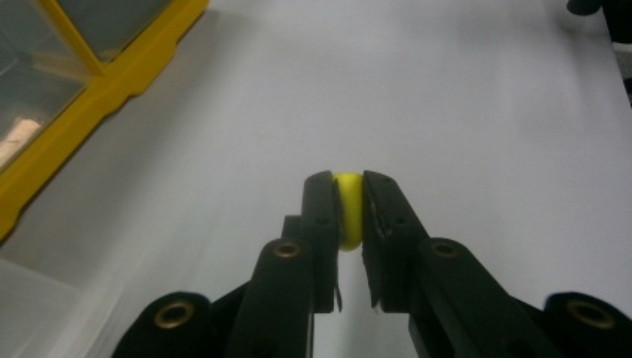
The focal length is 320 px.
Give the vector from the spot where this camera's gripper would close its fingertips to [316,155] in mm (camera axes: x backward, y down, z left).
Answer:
(-104, -23, 9)

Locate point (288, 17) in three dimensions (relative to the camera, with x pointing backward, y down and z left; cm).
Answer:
(-30.2, -15.2, 2.6)

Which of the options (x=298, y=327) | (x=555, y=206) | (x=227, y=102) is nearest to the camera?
(x=298, y=327)

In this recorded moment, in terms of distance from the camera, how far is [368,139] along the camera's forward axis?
0.739 ft

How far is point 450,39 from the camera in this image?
0.286m

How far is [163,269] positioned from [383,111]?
178mm

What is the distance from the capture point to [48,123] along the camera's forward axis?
197mm

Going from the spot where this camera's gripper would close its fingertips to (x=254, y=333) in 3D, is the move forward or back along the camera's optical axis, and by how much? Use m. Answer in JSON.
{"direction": "back", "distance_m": 0.063}

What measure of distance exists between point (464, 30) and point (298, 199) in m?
0.228

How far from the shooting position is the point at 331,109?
0.788 feet

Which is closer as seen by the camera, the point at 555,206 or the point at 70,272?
the point at 70,272

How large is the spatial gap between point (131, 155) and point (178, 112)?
4.5 centimetres

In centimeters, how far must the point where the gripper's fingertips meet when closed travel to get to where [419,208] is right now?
10.0

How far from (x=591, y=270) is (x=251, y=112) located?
231 millimetres

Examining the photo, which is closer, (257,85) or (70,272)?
(70,272)

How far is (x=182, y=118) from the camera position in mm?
233

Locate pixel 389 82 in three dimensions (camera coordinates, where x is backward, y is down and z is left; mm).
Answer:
(-257, -77, -58)

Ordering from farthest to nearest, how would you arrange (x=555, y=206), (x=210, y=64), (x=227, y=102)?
(x=210, y=64)
(x=227, y=102)
(x=555, y=206)

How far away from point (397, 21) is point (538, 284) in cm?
24.4

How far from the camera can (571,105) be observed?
24.4 cm

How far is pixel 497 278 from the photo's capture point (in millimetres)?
175

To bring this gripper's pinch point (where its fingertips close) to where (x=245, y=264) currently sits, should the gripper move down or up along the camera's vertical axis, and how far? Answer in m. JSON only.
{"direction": "down", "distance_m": 0.040}

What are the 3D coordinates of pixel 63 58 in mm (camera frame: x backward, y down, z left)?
(-200, -75, 158)

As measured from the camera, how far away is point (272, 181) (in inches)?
8.13

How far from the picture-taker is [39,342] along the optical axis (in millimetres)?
156

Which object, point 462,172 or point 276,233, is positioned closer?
point 276,233

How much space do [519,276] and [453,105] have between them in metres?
0.129
